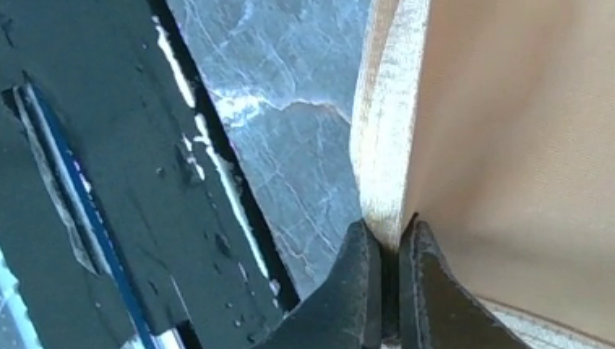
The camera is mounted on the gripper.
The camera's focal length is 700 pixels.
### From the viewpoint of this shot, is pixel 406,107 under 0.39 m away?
yep

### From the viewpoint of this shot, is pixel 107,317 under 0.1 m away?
nope

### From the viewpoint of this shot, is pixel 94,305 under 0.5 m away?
yep

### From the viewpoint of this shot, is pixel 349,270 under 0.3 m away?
yep

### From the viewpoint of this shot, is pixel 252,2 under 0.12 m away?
nope

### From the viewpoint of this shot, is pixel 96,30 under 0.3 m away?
yep

